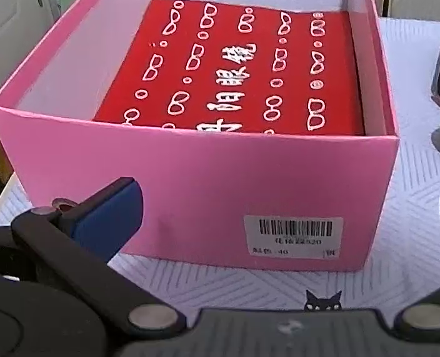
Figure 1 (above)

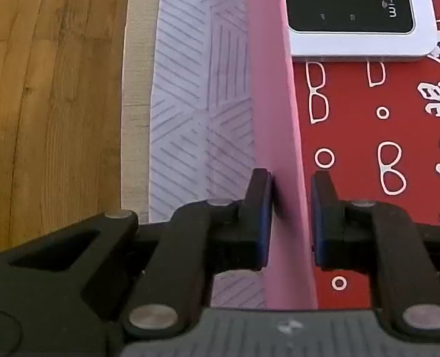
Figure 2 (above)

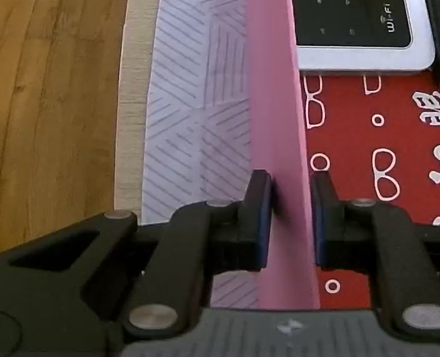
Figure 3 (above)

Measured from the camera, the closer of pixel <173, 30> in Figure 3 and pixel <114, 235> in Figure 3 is pixel <114, 235> in Figure 3.
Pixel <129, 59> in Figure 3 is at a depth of 25.8 centimeters.
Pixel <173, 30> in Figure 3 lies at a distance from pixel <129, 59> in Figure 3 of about 3.0 centimeters.
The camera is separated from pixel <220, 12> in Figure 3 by 26.0 centimeters.
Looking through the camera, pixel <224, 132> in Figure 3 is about 24.5 centimeters away.
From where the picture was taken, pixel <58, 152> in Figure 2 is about 91.6 centimeters away.
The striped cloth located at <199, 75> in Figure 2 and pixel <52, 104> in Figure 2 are 77.1 centimeters apart.
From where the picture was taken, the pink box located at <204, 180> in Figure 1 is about 21.0 centimeters away.
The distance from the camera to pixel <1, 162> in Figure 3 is 90.0 centimeters.
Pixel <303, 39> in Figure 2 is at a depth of 22.0 centimeters.
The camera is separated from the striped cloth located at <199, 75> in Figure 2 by 25.1 centimeters.
